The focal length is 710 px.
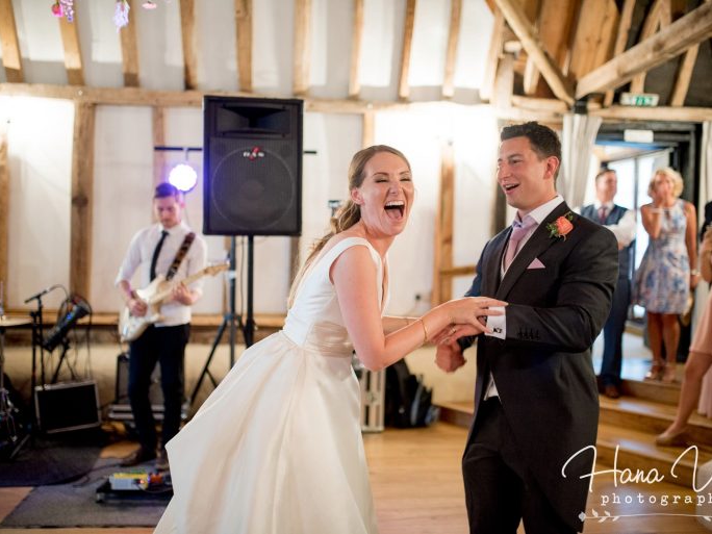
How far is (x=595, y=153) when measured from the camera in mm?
11751

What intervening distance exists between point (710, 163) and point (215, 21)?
5.29 m

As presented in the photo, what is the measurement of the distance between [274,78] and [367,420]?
3494 mm

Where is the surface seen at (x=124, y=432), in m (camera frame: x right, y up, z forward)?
(-2.05, -1.47, 6.31)

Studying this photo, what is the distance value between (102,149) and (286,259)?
2097mm

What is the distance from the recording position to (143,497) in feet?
14.5

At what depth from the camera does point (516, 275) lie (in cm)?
234

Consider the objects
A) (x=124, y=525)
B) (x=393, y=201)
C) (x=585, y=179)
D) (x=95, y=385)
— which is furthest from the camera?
(x=585, y=179)

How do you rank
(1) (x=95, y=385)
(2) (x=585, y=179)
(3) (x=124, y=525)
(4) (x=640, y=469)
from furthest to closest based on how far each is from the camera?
(2) (x=585, y=179), (1) (x=95, y=385), (4) (x=640, y=469), (3) (x=124, y=525)

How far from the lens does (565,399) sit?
226 cm

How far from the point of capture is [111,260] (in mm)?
6978

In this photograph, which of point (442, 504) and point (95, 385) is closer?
point (442, 504)

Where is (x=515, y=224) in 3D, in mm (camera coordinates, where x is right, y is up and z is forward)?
(568, 152, 2513)

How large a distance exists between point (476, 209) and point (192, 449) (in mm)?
5489

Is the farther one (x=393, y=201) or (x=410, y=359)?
(x=410, y=359)

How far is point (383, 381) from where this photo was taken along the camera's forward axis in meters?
6.43

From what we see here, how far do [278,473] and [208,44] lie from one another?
18.7ft

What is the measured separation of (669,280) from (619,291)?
16.9 inches

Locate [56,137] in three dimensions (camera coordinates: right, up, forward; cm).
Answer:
(-291, 126, 693)

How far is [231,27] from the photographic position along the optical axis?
6.98m

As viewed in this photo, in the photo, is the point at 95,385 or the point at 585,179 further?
the point at 585,179

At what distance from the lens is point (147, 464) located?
17.0 feet

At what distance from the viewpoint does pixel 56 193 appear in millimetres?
6945
